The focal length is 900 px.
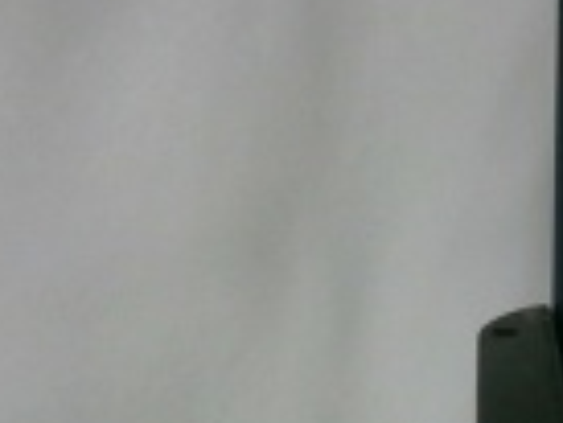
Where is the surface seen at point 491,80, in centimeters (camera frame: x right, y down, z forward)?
(4.1, -2.6, 17.4)

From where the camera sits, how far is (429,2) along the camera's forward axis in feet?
0.58

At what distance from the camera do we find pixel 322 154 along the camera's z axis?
0.17m

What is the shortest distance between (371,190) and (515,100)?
3.3 cm

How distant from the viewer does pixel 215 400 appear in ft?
0.56

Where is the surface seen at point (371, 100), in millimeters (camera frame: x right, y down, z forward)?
(18, -21, 176)

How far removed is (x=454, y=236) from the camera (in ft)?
0.56

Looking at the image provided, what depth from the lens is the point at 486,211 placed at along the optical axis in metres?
0.17

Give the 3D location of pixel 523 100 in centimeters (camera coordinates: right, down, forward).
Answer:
(4.7, -2.2, 17.3)

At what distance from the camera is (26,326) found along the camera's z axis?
0.577ft

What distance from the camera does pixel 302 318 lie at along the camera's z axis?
17.2 cm

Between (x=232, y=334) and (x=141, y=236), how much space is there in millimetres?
24

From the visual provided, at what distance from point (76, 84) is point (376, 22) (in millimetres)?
56

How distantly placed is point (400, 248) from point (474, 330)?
0.02m

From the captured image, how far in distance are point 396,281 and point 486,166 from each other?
0.03 meters

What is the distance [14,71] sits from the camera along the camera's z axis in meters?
0.18

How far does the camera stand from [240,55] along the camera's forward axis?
179 mm
